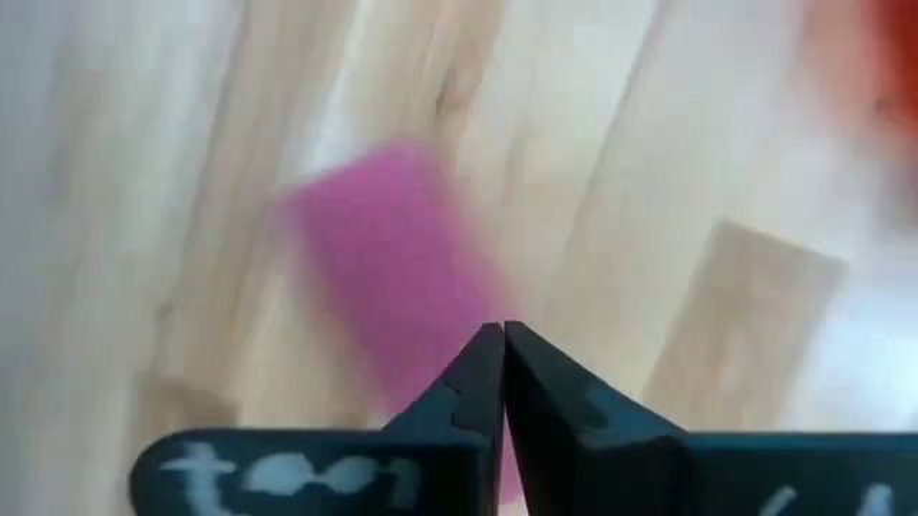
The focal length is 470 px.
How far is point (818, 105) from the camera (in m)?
0.14
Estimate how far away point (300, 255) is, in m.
0.16
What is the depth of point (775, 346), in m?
0.15
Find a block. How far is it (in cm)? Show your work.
Pixel: (395, 273)
Edges: (331, 310), (470, 236)
Size in pixels = sqrt((470 - 331)^2 + (310 - 236)^2) = 157 px
Actual size ≈ 5.4 cm
Depth = focal length * actual size / size in pixels = 470 * 5.4 / 157 = 16.2 cm
